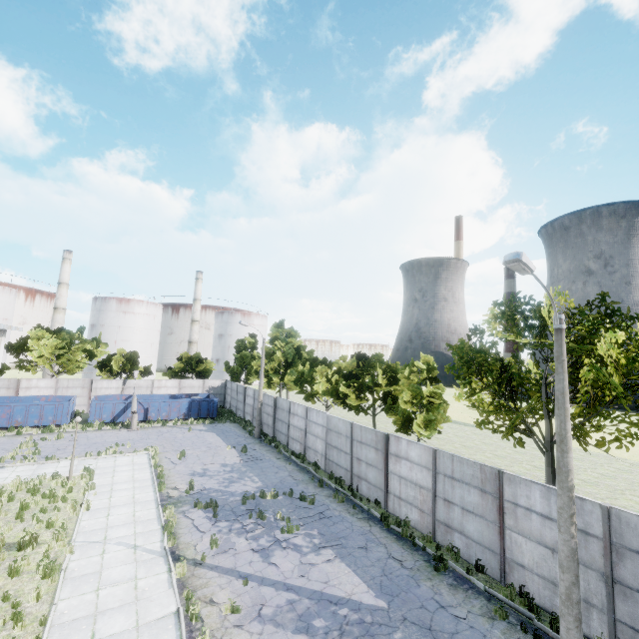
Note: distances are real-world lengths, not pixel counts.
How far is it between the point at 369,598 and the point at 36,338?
139 ft

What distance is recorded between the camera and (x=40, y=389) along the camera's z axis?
33.6 m

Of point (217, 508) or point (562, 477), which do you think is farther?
point (217, 508)

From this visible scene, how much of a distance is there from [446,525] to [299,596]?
6553 mm

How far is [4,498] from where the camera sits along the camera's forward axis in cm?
1517

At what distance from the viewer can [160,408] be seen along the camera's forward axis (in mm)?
32875

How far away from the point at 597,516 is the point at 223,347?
7272 centimetres

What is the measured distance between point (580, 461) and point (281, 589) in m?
27.7

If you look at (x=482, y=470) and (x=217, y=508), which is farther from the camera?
(x=217, y=508)

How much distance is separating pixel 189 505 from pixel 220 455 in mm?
7779

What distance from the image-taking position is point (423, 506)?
14016 mm

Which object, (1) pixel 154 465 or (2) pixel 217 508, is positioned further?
(1) pixel 154 465

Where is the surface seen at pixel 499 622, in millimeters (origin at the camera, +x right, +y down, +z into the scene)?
(5262, 8847, 9328)

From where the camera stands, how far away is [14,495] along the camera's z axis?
15.0m

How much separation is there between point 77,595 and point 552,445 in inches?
701

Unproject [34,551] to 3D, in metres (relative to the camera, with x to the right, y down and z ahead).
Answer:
(-10.24, 8.34, 11.48)

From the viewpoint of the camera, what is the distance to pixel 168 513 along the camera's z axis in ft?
46.4

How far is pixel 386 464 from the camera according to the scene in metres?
16.0

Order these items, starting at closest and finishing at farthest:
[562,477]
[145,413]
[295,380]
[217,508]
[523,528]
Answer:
[562,477]
[523,528]
[217,508]
[295,380]
[145,413]

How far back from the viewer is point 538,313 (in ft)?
43.6

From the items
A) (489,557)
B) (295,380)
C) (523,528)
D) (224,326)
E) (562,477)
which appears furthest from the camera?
(224,326)

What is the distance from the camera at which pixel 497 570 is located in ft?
36.5

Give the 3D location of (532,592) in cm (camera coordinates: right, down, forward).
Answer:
(677, 867, 1015)
